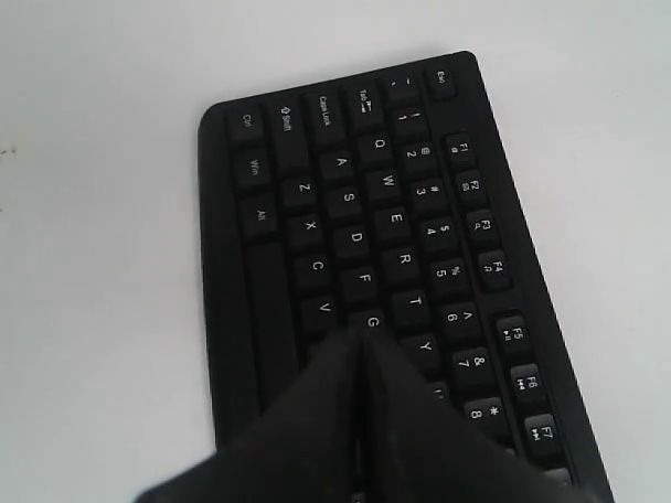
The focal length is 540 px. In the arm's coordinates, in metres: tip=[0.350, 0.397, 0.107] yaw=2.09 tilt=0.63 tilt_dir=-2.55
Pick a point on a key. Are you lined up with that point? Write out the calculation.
Key: pixel (258, 212)
Spot straight below the gripper: (365, 395)
Error right in the picture ≈ -0.048 m
Error up in the picture ≈ 0.078 m
Picture right, in the arm's axes = (cos(yaw), sin(yaw)) = (cos(2.09), sin(2.09)) = (-0.496, 0.868)
Picture up, in the arm's axes = (-sin(yaw), cos(yaw)) = (-0.868, -0.496)
Move = error right × picture right + error up × picture up = -0.048 × (-0.496, 0.868) + 0.078 × (-0.868, -0.496) = (-0.044, -0.080) m
New position = tip + move = (0.350, 0.397) + (-0.044, -0.080) = (0.306, 0.317) m
Distance to move = √((-0.044)² + (-0.080)²) = 0.091 m
Lined up (within 0.02 m)? 0.091 ≥ 0.02, so no
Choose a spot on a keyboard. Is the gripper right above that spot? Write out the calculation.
Keyboard: pixel (359, 198)
Spot straight below the gripper: (365, 395)
Error right in the picture ≈ -0.003 m
Error up in the picture ≈ 0.085 m
Picture right, in the arm's axes = (cos(yaw), sin(yaw)) = (cos(2.09), sin(2.09)) = (-0.496, 0.868)
Picture up, in the arm's axes = (-sin(yaw), cos(yaw)) = (-0.868, -0.496)
Move = error right × picture right + error up × picture up = -0.003 × (-0.496, 0.868) + 0.085 × (-0.868, -0.496) = (-0.072, -0.045) m
New position = tip + move = (0.350, 0.397) + (-0.072, -0.045) = (0.278, 0.352) m
Distance to move = √((-0.072)² + (-0.045)²) = 0.085 m
Lined up (within 0.02 m)? 0.085 ≥ 0.02, so no
